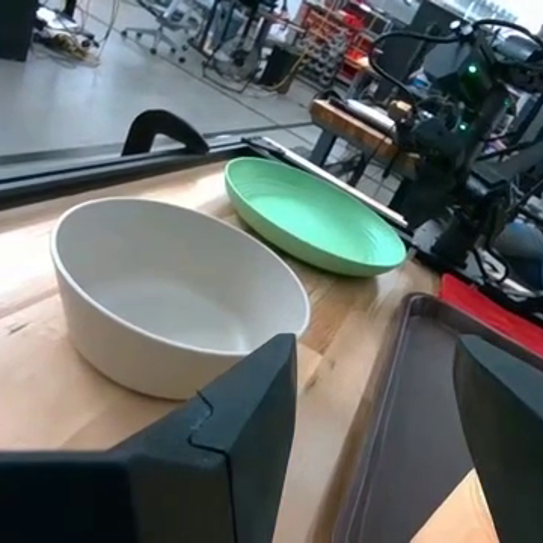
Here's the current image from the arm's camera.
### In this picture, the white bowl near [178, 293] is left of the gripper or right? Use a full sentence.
To bring the tool in line with the white bowl, nudge it left.

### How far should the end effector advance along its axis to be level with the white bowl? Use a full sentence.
The gripper's remaining advance to be level with the white bowl is 26.7 centimetres.

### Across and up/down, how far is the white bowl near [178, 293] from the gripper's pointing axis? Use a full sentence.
The alignment correction needed for the white bowl near [178, 293] in the tool frame is 13.9 centimetres to the left and 9.1 centimetres down.

